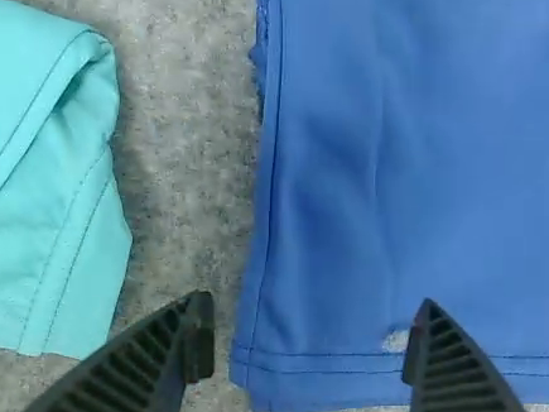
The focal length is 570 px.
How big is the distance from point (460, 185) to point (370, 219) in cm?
4.2

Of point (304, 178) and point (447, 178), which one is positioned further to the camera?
point (447, 178)

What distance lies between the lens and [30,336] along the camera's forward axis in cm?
18.2

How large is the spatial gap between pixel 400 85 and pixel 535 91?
64 millimetres

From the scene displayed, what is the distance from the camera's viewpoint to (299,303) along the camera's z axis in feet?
0.691

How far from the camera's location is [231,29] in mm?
229

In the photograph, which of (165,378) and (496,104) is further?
(496,104)

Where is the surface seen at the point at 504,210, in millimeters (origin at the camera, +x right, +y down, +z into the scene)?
(94, 2, 239)

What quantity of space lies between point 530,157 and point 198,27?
0.146 meters

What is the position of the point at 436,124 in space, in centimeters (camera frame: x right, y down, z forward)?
(6.4, -3.2, 22.9)

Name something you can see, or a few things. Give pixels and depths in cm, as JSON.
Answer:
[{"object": "folded blue shirt", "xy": [430, 154], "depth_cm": 22.9}]

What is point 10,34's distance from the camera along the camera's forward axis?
18.4 centimetres

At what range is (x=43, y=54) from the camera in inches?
7.29

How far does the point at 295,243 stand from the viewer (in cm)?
20.7

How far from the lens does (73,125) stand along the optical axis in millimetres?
191

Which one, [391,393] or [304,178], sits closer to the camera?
[304,178]

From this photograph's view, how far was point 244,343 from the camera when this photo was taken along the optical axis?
0.211 metres

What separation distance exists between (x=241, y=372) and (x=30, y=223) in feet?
0.305
